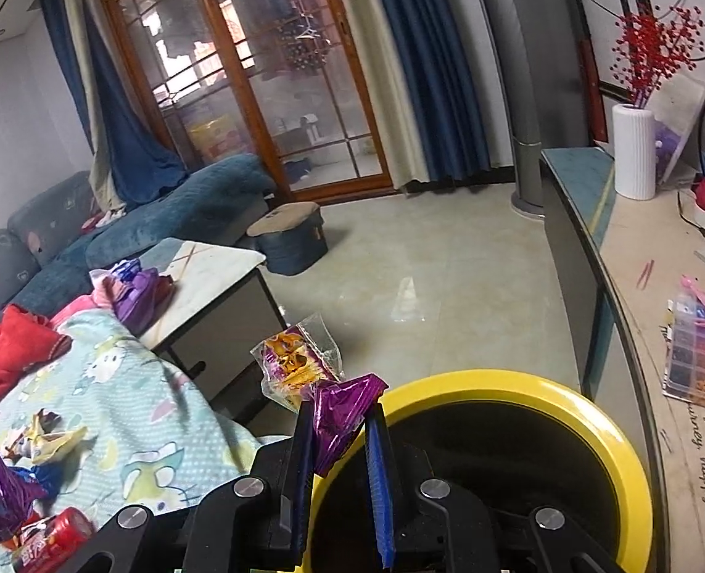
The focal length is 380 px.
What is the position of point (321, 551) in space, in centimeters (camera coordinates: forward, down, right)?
(24.1, 20.4, -2.3)

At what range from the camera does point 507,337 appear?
1.03m

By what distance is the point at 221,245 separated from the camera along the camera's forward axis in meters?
1.92

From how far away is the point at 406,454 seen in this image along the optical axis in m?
0.09

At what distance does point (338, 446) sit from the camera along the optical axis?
0.355 ft

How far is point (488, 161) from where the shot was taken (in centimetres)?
179.9

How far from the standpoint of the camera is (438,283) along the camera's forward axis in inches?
52.65

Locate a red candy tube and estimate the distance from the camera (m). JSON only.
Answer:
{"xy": [51, 543], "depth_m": 0.169}

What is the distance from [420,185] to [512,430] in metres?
1.92

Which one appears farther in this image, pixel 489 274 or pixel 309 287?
pixel 309 287

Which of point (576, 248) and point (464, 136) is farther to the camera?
point (464, 136)

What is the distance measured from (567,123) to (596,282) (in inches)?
45.75

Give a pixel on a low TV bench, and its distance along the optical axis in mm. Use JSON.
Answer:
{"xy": [646, 300], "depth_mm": 409}

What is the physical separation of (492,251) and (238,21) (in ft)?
6.91

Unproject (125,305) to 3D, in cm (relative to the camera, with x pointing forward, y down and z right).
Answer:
(74.6, 3.3, -51.2)

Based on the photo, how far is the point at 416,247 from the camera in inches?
62.75

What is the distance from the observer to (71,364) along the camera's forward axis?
17.87 inches

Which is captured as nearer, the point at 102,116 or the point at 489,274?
the point at 489,274

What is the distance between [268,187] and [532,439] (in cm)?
234.9
